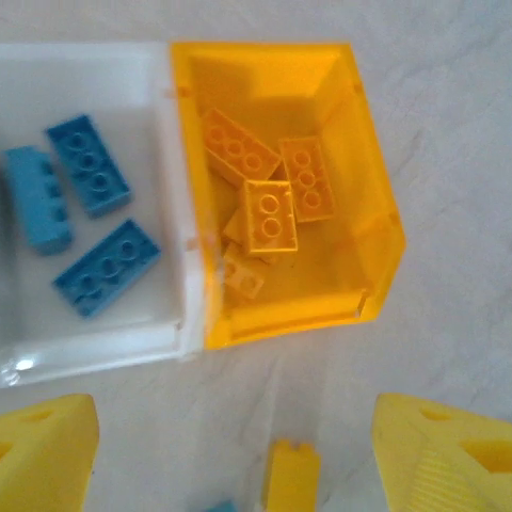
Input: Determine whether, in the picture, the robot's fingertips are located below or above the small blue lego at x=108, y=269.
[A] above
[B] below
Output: [B]
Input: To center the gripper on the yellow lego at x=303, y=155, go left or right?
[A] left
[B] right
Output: [B]
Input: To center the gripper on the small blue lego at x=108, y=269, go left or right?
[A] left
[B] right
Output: [A]
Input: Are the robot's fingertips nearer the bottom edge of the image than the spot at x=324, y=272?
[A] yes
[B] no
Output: [A]
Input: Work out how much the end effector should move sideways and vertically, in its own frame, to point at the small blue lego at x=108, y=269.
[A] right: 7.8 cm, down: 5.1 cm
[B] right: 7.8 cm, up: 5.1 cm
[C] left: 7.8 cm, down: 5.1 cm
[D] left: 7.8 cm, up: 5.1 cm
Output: [C]
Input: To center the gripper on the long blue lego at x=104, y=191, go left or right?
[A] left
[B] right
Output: [A]
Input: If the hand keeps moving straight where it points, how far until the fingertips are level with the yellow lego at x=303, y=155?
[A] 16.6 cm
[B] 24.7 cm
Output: [B]
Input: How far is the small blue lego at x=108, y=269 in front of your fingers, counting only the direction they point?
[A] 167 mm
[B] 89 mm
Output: [A]
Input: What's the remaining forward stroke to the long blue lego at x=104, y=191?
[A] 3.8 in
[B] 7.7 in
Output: [B]
